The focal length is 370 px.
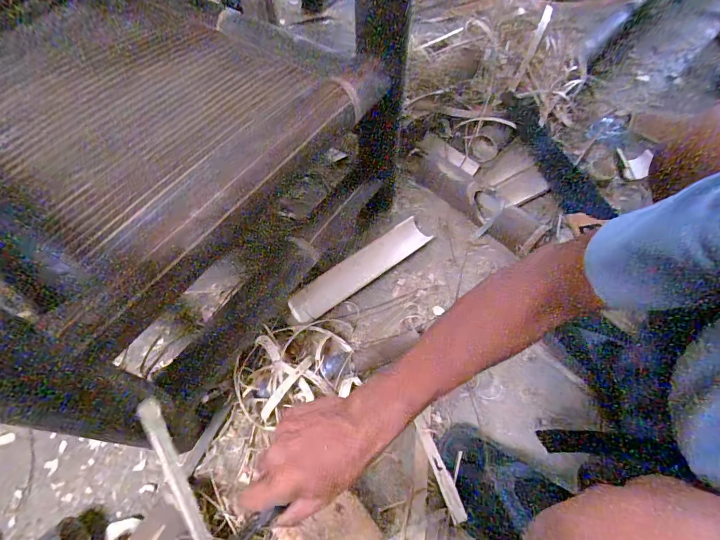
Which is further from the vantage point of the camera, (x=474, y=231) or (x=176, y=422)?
(x=474, y=231)

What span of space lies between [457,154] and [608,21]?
0.680 metres

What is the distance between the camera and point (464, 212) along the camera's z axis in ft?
2.647

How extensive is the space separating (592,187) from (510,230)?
0.796 ft

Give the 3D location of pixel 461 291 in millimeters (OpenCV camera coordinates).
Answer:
(200, 41, 728)

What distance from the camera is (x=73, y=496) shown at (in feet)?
1.777

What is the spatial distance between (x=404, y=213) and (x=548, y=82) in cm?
43.0

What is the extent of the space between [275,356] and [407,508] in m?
0.300

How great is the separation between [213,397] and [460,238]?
1.822 ft

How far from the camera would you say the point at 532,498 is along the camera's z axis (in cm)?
52.0

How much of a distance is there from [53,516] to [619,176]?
120.9 cm

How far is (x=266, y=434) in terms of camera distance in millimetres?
570

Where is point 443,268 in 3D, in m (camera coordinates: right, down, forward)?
(0.168, -0.003, 0.747)

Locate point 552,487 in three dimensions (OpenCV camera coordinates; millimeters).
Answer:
(272, 308, 525)

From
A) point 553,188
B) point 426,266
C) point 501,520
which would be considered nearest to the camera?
point 501,520

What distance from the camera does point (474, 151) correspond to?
0.861m

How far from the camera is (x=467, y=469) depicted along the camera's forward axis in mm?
556

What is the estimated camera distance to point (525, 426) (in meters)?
0.582

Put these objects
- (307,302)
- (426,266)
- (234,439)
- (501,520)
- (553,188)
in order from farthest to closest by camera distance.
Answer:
(553,188), (426,266), (307,302), (234,439), (501,520)

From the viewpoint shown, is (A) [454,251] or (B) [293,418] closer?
(B) [293,418]

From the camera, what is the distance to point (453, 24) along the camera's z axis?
1051mm

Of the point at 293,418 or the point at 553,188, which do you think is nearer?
the point at 293,418

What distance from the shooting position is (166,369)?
23.58 inches
